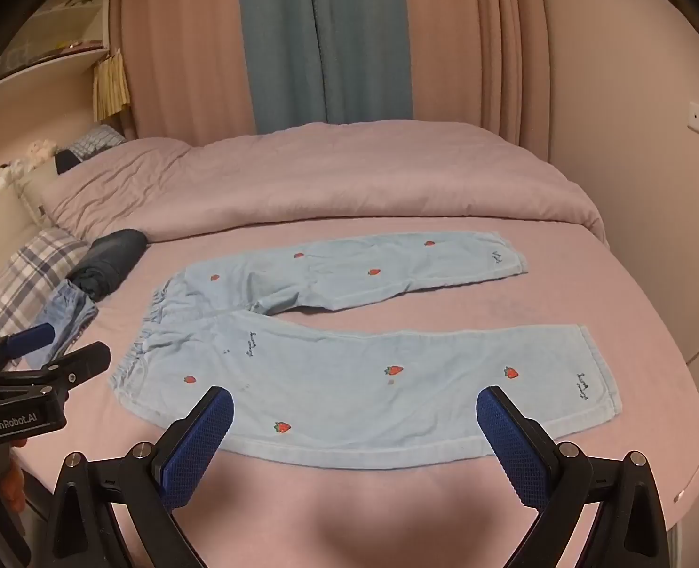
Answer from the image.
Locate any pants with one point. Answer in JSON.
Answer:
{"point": [358, 385]}
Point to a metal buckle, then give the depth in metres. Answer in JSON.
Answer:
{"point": null, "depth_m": null}
